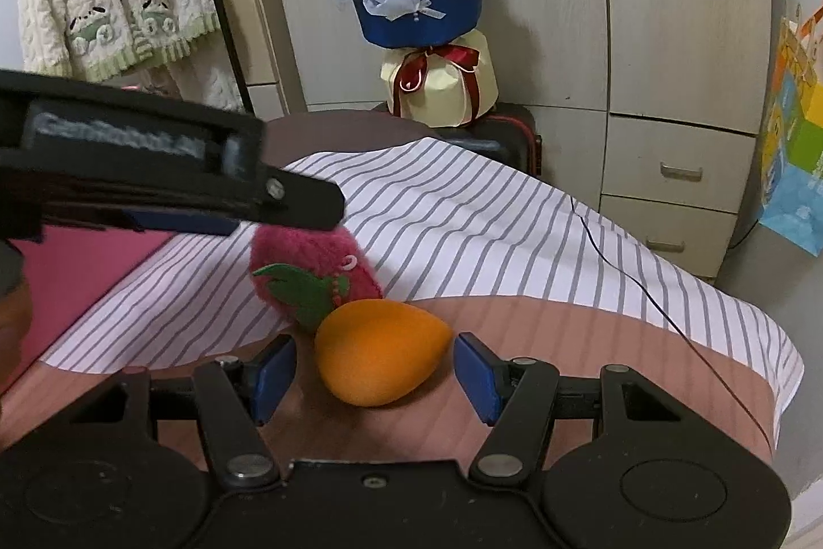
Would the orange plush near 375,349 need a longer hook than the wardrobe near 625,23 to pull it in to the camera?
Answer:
no
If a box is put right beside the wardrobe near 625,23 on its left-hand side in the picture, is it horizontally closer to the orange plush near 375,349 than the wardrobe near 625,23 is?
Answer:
yes
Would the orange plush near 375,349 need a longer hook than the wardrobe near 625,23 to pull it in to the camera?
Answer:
no
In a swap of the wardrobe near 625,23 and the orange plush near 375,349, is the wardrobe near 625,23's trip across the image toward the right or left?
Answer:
left
